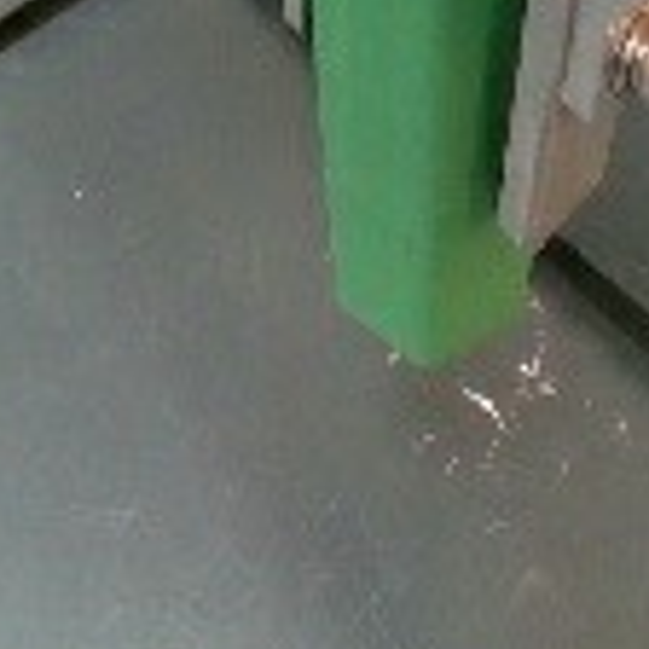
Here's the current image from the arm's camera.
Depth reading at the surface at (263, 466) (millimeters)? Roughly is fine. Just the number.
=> 222
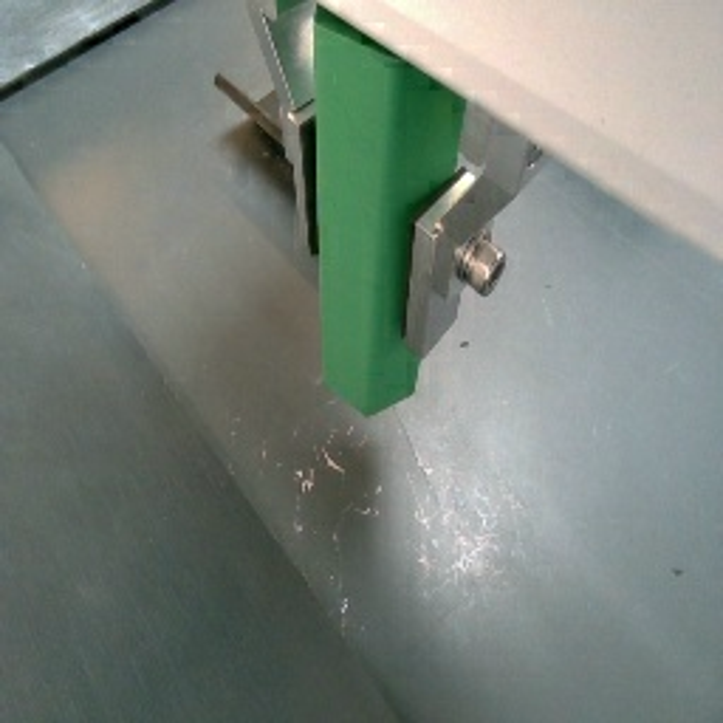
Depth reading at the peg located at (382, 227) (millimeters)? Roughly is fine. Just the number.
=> 117
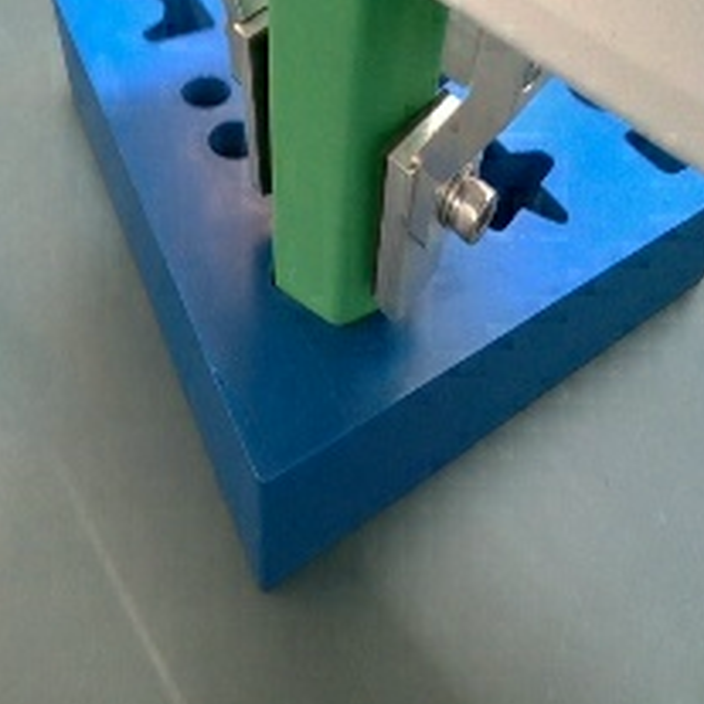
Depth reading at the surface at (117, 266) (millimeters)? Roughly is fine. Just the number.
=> 213
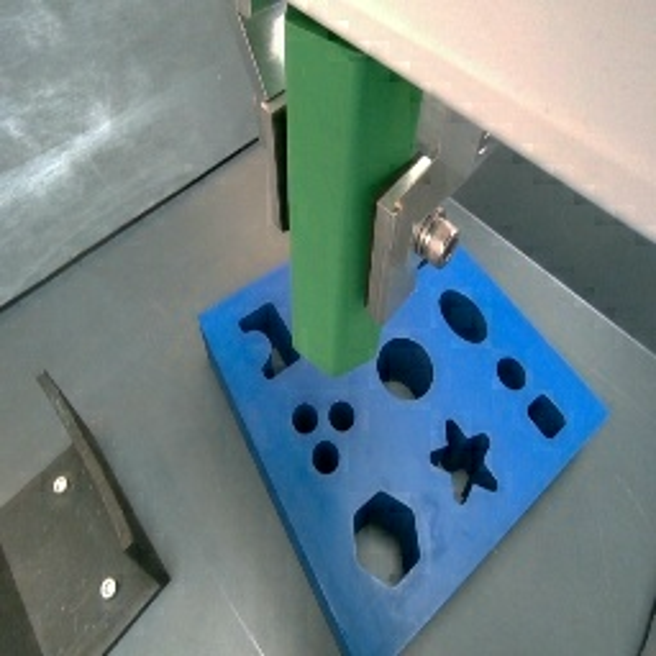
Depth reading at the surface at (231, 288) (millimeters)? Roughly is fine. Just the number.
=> 404
